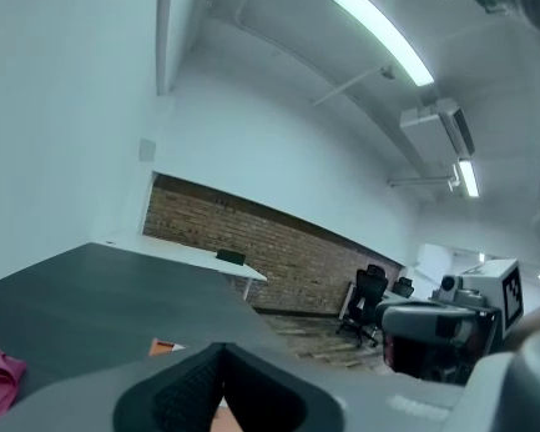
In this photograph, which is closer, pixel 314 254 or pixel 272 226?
pixel 272 226

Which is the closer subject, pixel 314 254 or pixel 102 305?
pixel 102 305

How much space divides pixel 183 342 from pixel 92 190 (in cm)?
83.3

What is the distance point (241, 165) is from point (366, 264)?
2594mm

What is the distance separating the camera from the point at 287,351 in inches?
16.27

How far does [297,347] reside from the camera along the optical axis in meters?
1.581

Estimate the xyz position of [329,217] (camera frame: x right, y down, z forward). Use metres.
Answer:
(0.774, 0.013, 2.509)

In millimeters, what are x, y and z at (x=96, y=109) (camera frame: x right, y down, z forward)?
(-613, -452, 499)

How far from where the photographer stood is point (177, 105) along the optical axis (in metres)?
1.567

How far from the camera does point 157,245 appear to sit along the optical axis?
1.196 metres

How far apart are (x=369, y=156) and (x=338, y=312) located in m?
2.462

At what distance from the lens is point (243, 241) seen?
204.2 cm

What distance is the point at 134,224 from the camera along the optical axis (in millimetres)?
1324

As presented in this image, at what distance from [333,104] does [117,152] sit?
96.16 inches

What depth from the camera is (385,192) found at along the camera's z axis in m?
3.145

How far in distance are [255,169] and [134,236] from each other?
1.326 meters

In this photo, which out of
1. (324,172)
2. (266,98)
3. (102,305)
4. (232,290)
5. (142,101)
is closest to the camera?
(102,305)

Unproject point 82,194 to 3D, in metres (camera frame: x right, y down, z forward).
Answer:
(-0.759, -0.133, 0.554)

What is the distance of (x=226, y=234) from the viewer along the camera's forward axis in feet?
6.372

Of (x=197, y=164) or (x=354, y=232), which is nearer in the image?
(x=197, y=164)

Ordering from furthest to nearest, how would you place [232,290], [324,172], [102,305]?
[324,172] → [232,290] → [102,305]

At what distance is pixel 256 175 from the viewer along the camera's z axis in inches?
78.04

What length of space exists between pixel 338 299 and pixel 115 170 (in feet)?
10.507
